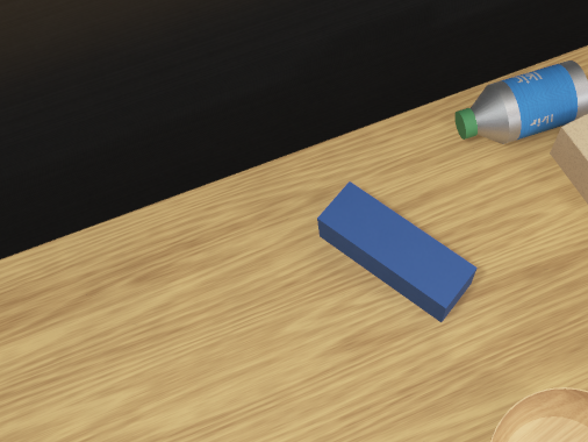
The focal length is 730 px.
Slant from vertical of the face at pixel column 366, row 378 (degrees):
90
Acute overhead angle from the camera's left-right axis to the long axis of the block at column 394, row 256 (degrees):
40
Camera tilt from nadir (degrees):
26
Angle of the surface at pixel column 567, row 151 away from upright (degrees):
0
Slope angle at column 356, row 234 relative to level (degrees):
0
